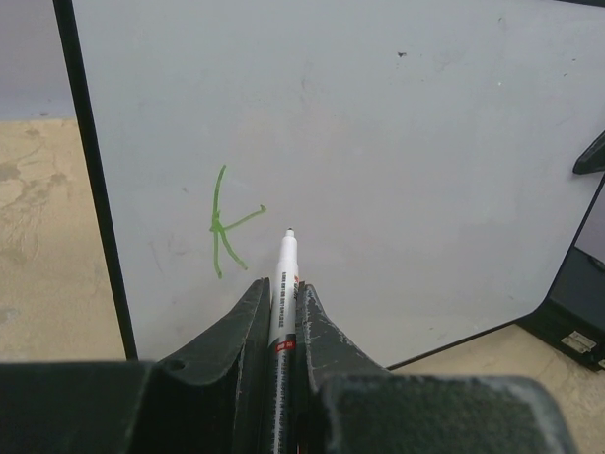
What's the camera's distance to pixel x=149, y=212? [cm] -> It's 17.0 cm away.
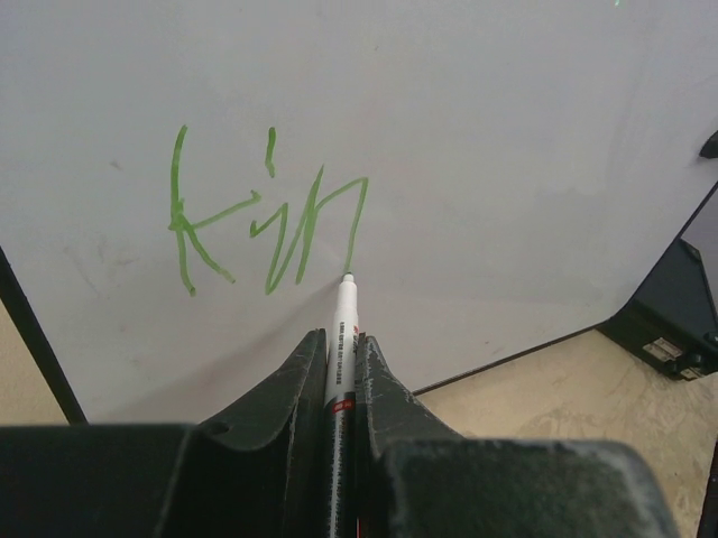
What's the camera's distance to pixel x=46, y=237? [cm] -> It's 12.2 cm away.
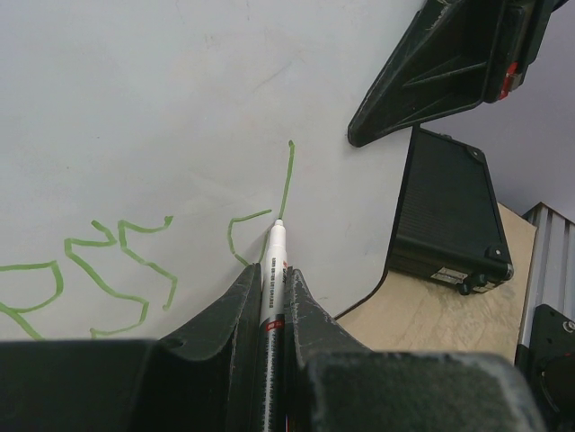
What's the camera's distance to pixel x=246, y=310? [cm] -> It's 9.3 cm away.
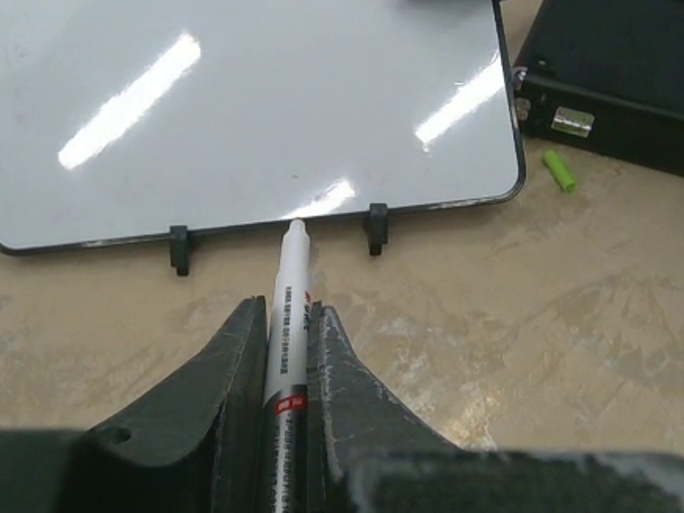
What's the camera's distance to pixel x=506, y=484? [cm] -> It's 3.5 cm away.
